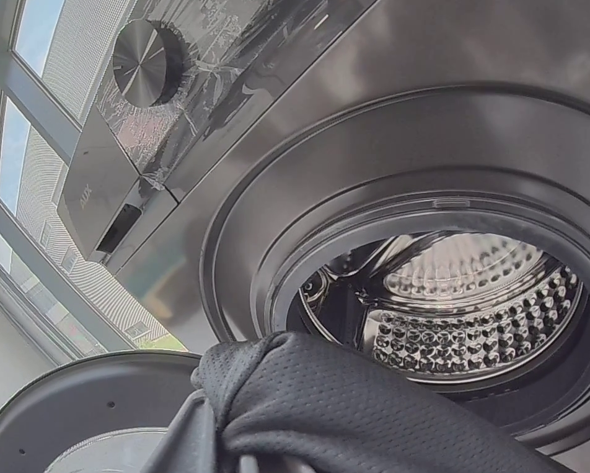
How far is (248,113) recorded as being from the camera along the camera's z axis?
0.189 m

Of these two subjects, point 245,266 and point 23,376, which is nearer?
point 245,266

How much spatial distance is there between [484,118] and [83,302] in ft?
9.014

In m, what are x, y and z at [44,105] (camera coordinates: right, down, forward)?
(-1.132, -0.616, 1.125)

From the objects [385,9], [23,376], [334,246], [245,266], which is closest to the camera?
[385,9]

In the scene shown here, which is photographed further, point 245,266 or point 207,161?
point 245,266

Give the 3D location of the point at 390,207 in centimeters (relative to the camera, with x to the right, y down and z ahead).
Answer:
(6.1, -1.8, 20.7)

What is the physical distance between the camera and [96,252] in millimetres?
339

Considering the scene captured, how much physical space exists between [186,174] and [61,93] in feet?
4.924

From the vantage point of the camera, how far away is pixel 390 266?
1.976 feet

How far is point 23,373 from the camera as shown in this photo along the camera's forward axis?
245.7 centimetres

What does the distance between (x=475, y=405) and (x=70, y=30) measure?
1.668m

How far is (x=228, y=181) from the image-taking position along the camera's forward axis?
0.228 m

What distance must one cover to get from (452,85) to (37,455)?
48.8 centimetres

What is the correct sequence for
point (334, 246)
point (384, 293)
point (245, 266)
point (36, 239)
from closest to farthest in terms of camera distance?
point (334, 246) → point (245, 266) → point (384, 293) → point (36, 239)

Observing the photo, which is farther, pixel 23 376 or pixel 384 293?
pixel 23 376

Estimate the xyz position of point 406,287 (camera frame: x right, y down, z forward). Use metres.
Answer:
(0.208, 0.094, 0.601)

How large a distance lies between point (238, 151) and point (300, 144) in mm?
43

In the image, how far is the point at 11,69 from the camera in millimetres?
1056

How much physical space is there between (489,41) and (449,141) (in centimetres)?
5.8

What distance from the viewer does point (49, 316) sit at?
2.793 m

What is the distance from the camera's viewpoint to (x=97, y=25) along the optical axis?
3.052ft

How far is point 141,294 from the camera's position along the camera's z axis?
14.80 inches
